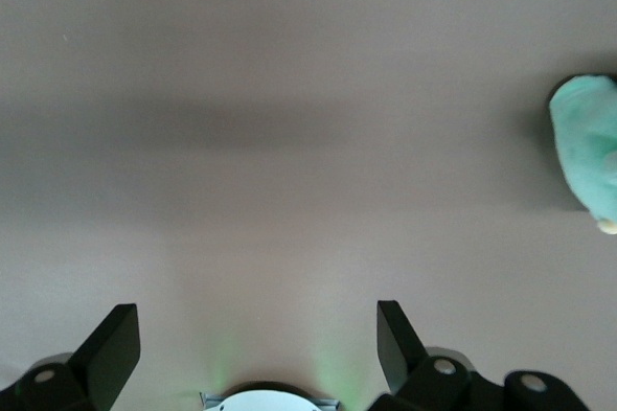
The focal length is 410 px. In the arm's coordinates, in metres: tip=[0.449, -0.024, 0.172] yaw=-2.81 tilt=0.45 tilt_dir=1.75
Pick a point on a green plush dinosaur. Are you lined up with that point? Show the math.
Green plush dinosaur: at (583, 103)
Going straight down, the gripper lands at: (283, 120)
Error right in the image ≈ 0.196 m
Error up in the image ≈ 0.031 m
Image right, in the arm's axes = (cos(yaw), sin(yaw)) = (cos(-2.81), sin(-2.81)) = (-0.946, -0.326)
Image up, in the arm's axes = (-sin(yaw), cos(yaw)) = (0.326, -0.946)
Move = error right × image right + error up × image up = 0.196 × (-0.946, -0.326) + 0.031 × (0.326, -0.946) = (-0.175, -0.093) m
Target = tip + move = (0.449, -0.024) + (-0.175, -0.093) = (0.274, -0.117) m
Length of the move = √((-0.175)² + (-0.093)²) = 0.198 m
Lined up (within 0.02 m)? 0.198 ≥ 0.02, so no
